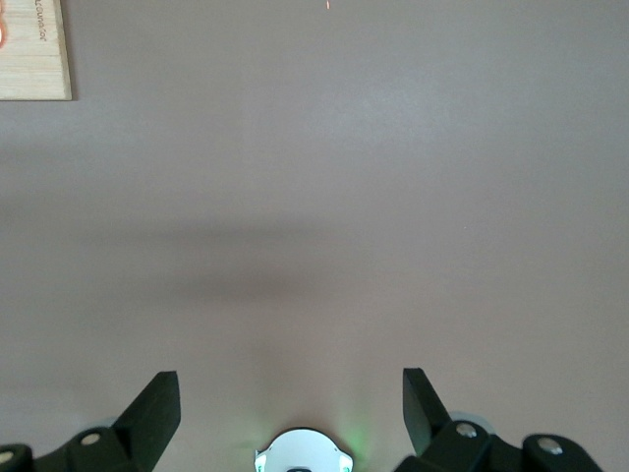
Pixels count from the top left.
[request] In this picture, how far from the camera is the spot at pixel 245,298?
[reply] 67.5 cm
[request] How far off is the spot at pixel 592,32 from whoever took this picture?
[reply] 56.5 cm
[request] Between the spot at pixel 592,32 and the spot at pixel 330,393, what's the distance?
[reply] 72.5 cm
[request] In this picture, how far from the camera is the spot at pixel 365,74?
[reply] 59.2 cm
[request] Is the camera more than 100 cm away from the spot at pixel 301,439? True or false?
[reply] false
